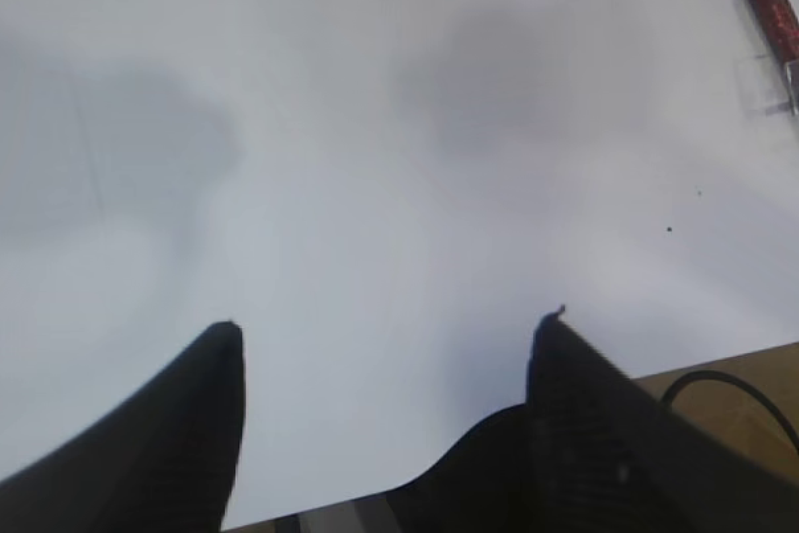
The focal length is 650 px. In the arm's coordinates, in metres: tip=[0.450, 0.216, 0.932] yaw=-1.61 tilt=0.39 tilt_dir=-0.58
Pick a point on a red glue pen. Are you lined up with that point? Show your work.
Red glue pen: at (773, 12)
Going straight down, the gripper lands at: (300, 251)
Gap right in the picture ~ 0.227 m
Gap up in the picture ~ 0.115 m
Picture right, in the arm's axes = (cos(yaw), sin(yaw)) = (cos(-1.61), sin(-1.61)) = (-0.039, -0.999)
Picture up, in the arm's axes = (-sin(yaw), cos(yaw)) = (0.999, -0.039)
Move = gap right * picture right + gap up * picture up = 0.227 * (-0.039, -0.999) + 0.115 * (0.999, -0.039) = (0.106, -0.231) m
Target = tip + move = (0.450, 0.216) + (0.106, -0.231) = (0.556, -0.015) m
Length of the move = sqrt(0.106**2 + (-0.231)**2) = 0.254 m
Lined up (within 0.02 m)? 0.254 >= 0.02, so no
